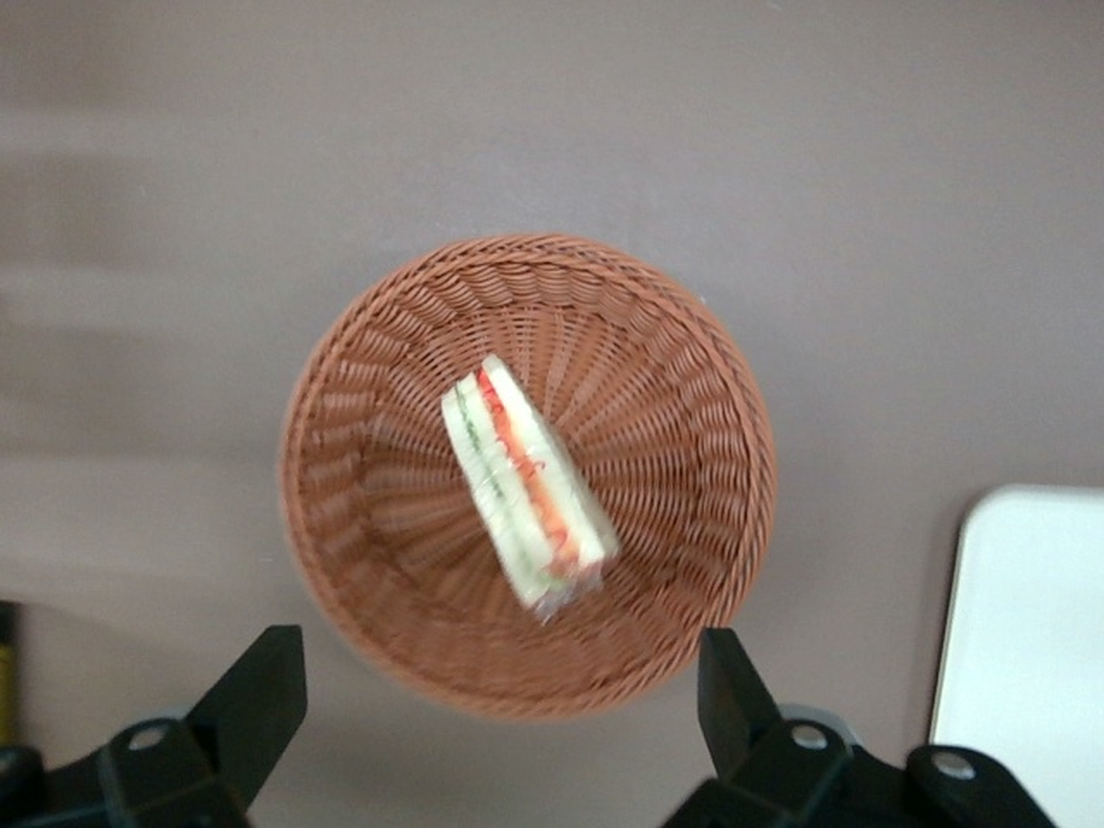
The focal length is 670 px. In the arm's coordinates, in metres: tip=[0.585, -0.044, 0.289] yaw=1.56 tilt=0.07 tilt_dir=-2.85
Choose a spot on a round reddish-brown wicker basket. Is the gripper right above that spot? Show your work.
Round reddish-brown wicker basket: pixel (689, 395)
Where the gripper would land: (538, 489)
Error right in the picture ≈ 0.093 m
Error up in the picture ≈ 0.042 m
Picture right, in the arm's axes = (cos(yaw), sin(yaw)) = (cos(1.56), sin(1.56)) = (0.011, 1.000)
Picture up, in the arm's axes = (-sin(yaw), cos(yaw)) = (-1.000, 0.011)
Move = error right · picture right + error up · picture up = 0.093 · (0.011, 1.000) + 0.042 · (-1.000, 0.011) = (-0.041, 0.093) m
Target = tip + move = (0.585, -0.044) + (-0.041, 0.093) = (0.544, 0.049) m
Distance to move = √((-0.041)² + 0.093²) = 0.102 m
Lined up (within 0.02 m)? 0.102 ≥ 0.02, so no
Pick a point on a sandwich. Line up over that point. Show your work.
Sandwich: pixel (523, 494)
Where the gripper would land: (538, 489)
Error right in the picture ≈ -0.007 m
Error up in the picture ≈ -0.003 m
Picture right, in the arm's axes = (cos(yaw), sin(yaw)) = (cos(1.56), sin(1.56)) = (0.011, 1.000)
Picture up, in the arm's axes = (-sin(yaw), cos(yaw)) = (-1.000, 0.011)
Move = error right · picture right + error up · picture up = -0.007 · (0.011, 1.000) + (-0.003) · (-1.000, 0.011) = (0.003, -0.007) m
Target = tip + move = (0.585, -0.044) + (0.003, -0.007) = (0.588, -0.051) m
Distance to move = √(0.003² + (-0.007)²) = 0.008 m
Lined up before the move (within 0.02 m)? 0.008 < 0.02, so yes
